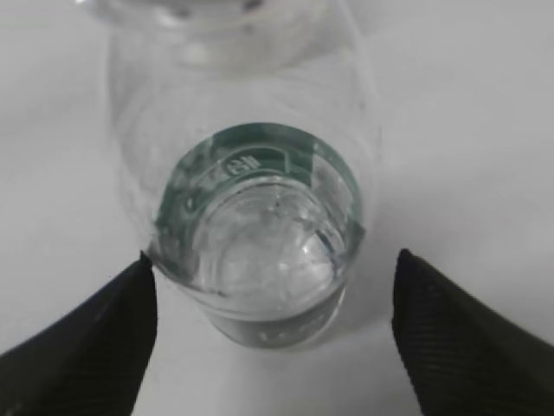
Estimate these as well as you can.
The camera sees the spot at (132,203) at a depth of 23.0 centimetres.
Relative to the camera, the spot at (220,63) sits at a depth of 27.1 centimetres.
The camera is separated from the spot at (38,321) by 20.3 centimetres.
From the viewpoint of this photo, the spot at (86,67) is 27.5 centimetres away.
The vector from the spot at (366,321) to the spot at (38,321) has a length of 15.5 centimetres.
In camera coordinates, the spot at (366,321) has a depth of 19.7 centimetres.
The photo places the spot at (8,230) at a depth of 22.5 centimetres.
Relative to the camera, the spot at (477,100) sits at a depth of 24.8 centimetres.
